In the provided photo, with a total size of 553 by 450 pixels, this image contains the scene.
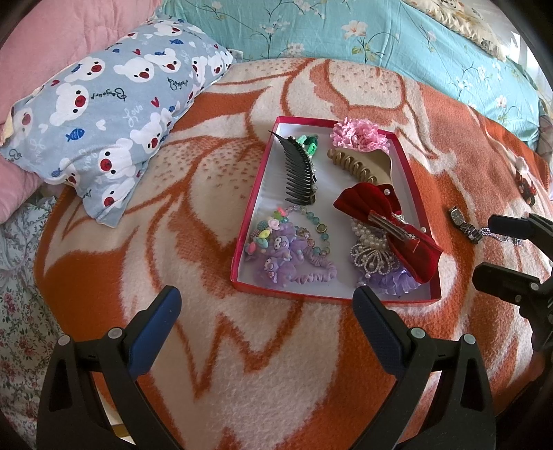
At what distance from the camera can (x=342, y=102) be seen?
381 mm

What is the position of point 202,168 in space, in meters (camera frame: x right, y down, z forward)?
(-0.098, -0.089, 0.307)

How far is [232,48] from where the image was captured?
0.450m

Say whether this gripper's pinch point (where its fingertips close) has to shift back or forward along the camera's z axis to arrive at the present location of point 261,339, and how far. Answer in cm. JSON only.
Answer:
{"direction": "forward", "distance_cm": 2.8}

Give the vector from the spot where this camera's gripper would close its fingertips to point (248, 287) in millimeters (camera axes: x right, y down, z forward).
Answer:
(-15, 20, 52)

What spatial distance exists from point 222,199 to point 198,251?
0.080 meters

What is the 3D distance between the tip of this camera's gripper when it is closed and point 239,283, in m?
0.060

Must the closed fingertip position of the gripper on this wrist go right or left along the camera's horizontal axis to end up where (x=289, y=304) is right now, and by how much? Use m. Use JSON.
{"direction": "right", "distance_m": 0.022}

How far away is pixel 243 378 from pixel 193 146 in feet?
1.128

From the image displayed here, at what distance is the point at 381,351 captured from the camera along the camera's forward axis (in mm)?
69

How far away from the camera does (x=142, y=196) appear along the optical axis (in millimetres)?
287

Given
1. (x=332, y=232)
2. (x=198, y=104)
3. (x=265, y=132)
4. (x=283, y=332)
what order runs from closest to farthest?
(x=283, y=332), (x=332, y=232), (x=265, y=132), (x=198, y=104)

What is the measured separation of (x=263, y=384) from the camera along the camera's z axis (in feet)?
0.430

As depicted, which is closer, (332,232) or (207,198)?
(332,232)

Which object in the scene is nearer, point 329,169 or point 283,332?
point 283,332

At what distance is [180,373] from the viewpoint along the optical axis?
0.496 ft

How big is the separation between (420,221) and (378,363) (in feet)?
0.563

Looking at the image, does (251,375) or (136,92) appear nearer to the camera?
(251,375)

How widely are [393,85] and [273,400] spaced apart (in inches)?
24.83

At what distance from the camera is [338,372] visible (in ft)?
0.451

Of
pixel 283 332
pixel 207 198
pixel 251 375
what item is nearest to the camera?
pixel 251 375

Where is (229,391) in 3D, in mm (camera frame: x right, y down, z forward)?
(-29, 131, 130)

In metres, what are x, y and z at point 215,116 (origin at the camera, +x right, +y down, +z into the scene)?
(-0.103, -0.225, 0.388)

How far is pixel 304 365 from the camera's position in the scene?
5.58 inches

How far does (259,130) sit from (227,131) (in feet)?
0.192

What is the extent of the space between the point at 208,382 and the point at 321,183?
10.33 inches

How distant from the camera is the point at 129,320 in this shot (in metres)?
0.192
